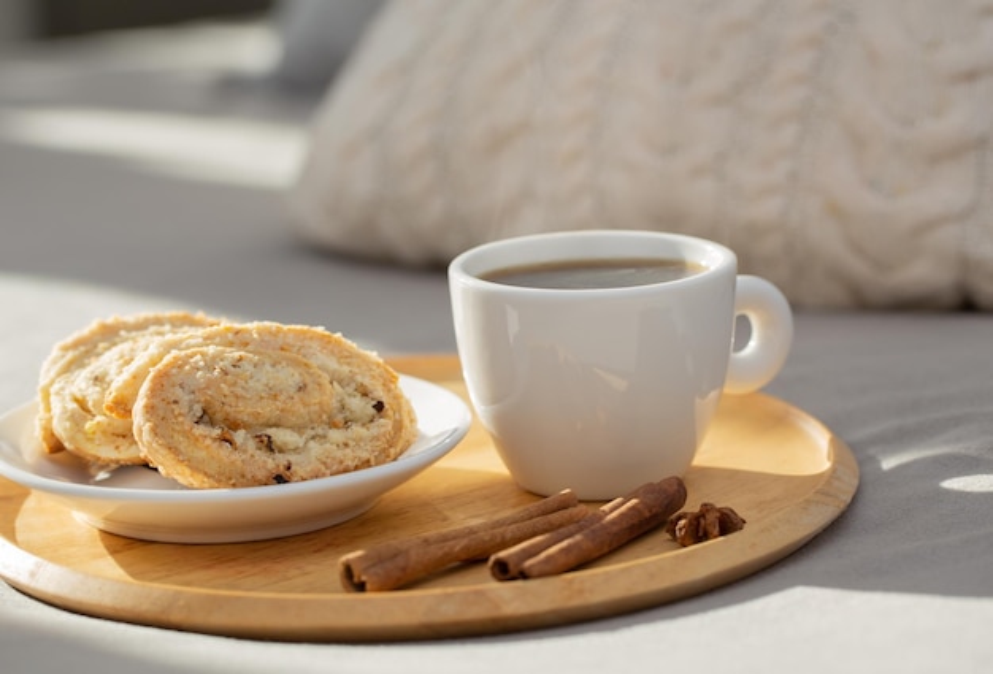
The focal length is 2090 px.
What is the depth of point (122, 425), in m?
0.619
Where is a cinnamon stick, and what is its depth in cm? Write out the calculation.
Location: (452, 544)
Endpoints: (341, 579), (582, 506)
Span in pixels = sqrt((582 - 341)^2 + (579 - 506)^2) = 252 px
Real span ≈ 6.8 cm
Distance from the camera = focal length * real span / span in pixels = 2090 * 6.8 / 252 = 56.4 cm
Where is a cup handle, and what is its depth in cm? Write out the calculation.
Location: (762, 335)
Endpoints: (752, 390), (766, 281)
Span in pixels = sqrt((766 - 752)^2 + (390 - 281)^2) = 110 px
Real span ≈ 3.6 cm
Distance from the camera = focal length * real span / span in pixels = 2090 * 3.6 / 110 = 68.4 cm
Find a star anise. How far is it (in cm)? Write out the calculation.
Location: (703, 524)
Endpoints: (667, 530), (743, 517)
Span in pixels = sqrt((743 - 667)^2 + (530 - 517)^2) = 77 px
Real span ≈ 2.2 cm
Distance from the camera = focal length * real span / span in pixels = 2090 * 2.2 / 77 = 59.7 cm
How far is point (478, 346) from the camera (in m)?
0.623
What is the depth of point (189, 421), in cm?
59.0
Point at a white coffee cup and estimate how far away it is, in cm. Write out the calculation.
Location: (608, 357)
Endpoints: (465, 376), (792, 335)
Span in pixels = sqrt((792 - 465)^2 + (376 - 335)^2) = 330 px
Real span ≈ 9.7 cm
Distance from the camera = focal length * real span / span in pixels = 2090 * 9.7 / 330 = 61.4 cm
